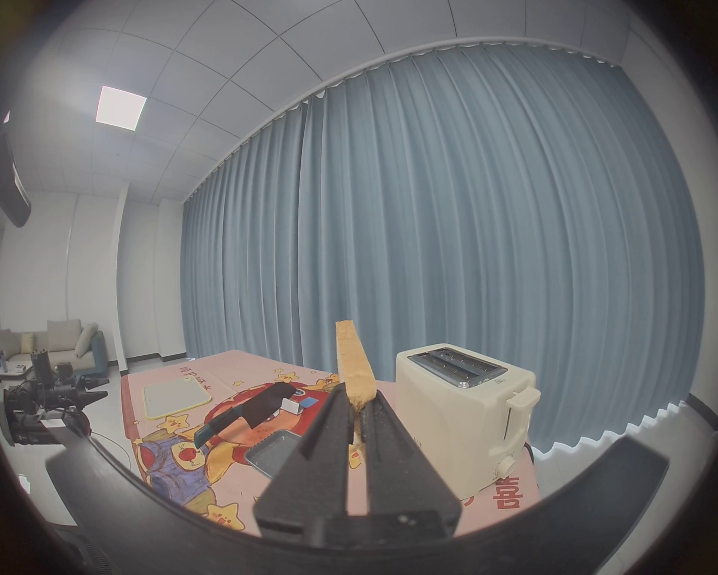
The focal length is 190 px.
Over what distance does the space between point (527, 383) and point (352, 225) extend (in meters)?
1.11

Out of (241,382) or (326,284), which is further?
(326,284)

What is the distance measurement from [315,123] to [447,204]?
132.9 centimetres

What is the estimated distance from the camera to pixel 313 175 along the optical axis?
51.49 inches

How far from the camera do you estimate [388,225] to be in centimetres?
106.4

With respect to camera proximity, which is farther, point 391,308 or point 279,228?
point 279,228

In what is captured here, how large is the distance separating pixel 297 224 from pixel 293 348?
0.91m

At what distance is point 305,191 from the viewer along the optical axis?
1306 mm

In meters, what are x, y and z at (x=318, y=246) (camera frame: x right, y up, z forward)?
(-0.276, 0.283, 1.310)

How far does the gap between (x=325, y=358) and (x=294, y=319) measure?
0.35 m

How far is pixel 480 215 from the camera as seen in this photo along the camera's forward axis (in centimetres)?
86.4

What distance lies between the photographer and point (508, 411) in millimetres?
167

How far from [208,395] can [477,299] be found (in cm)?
116.1

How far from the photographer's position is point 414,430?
27.3cm

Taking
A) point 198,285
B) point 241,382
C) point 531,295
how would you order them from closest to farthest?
point 241,382 < point 531,295 < point 198,285

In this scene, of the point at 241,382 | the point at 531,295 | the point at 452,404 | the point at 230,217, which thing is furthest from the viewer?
the point at 230,217

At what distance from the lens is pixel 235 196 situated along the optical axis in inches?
71.85

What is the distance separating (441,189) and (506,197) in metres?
0.34

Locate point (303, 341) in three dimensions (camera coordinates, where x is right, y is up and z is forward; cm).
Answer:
(-38.5, -37.6, 128.9)

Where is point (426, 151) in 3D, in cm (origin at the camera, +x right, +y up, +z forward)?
(39.9, 80.1, 96.8)

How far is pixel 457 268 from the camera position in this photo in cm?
90.5

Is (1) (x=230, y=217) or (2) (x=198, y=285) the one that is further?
(2) (x=198, y=285)

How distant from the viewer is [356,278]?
1144mm
